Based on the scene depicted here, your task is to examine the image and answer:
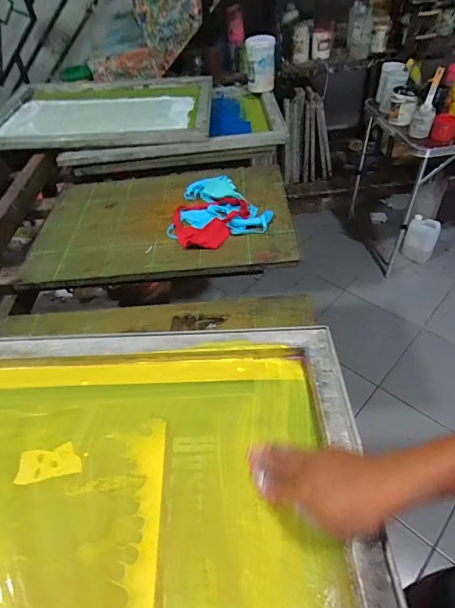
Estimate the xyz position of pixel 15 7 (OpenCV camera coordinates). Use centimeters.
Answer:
(-90.6, -126.3, 162.5)

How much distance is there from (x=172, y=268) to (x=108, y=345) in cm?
24.5

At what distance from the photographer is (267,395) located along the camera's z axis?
529 millimetres

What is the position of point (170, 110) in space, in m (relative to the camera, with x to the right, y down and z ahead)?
(-0.194, -0.658, 1.293)

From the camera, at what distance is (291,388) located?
0.54 metres

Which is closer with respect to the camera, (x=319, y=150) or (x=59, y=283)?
(x=59, y=283)

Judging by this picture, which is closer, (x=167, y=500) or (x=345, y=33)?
(x=167, y=500)

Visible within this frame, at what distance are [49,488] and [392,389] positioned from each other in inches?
53.35

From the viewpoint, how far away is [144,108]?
4.298 feet

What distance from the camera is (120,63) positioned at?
5.912 ft

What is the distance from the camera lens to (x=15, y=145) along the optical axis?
1.08 m

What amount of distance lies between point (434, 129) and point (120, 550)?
5.543 feet

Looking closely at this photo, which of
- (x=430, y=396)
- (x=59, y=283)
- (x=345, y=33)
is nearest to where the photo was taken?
(x=59, y=283)

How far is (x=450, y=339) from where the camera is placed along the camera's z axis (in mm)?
1617

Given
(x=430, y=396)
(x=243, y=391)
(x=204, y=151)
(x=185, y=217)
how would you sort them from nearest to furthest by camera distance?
(x=243, y=391)
(x=185, y=217)
(x=204, y=151)
(x=430, y=396)

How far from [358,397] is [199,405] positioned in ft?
3.86

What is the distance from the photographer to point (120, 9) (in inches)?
76.90

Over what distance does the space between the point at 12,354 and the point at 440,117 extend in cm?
164.1

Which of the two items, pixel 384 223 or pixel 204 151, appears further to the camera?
pixel 384 223

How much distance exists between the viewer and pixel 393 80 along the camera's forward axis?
1645 millimetres

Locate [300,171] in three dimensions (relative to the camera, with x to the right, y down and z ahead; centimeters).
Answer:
(44.1, -80.4, 230.8)

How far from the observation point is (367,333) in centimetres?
169.7

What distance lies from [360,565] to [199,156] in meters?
1.02
